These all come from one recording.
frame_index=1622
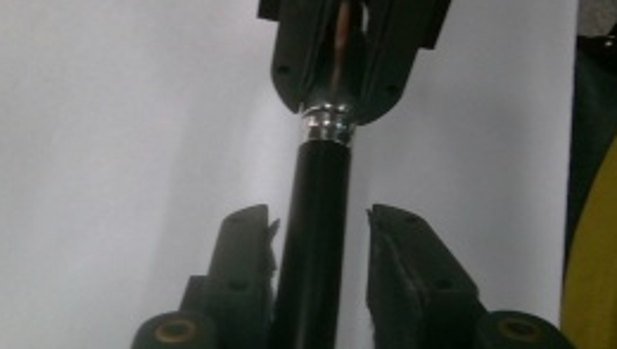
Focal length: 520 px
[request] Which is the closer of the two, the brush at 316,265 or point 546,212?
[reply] The brush at 316,265.
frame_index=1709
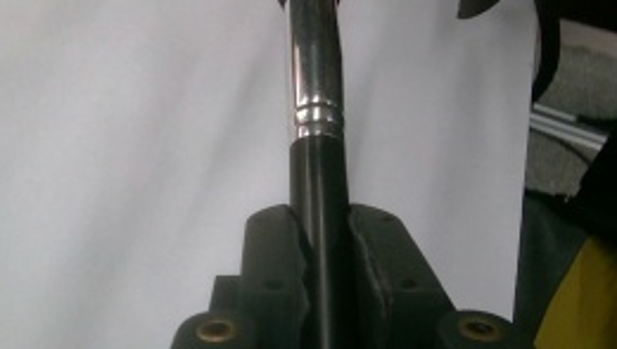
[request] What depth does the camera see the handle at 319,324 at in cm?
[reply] Around 8.1 cm.
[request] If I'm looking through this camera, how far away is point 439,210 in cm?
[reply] Around 22.9 cm.
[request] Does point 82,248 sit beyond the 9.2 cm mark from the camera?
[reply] Yep.
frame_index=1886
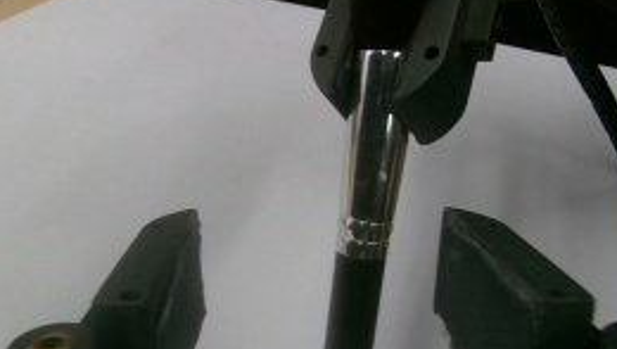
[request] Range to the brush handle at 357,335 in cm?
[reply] Around 11.7 cm.
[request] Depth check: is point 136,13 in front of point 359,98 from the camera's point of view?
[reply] Nope.
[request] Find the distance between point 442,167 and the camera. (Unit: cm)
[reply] Around 32.4 cm.
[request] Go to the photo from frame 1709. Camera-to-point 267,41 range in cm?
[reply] Around 27.2 cm.
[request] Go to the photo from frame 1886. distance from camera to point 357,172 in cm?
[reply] Around 11.4 cm.
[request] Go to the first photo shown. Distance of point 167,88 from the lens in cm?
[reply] Around 17.6 cm.
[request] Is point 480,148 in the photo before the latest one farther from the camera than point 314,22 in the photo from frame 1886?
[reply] Nope.
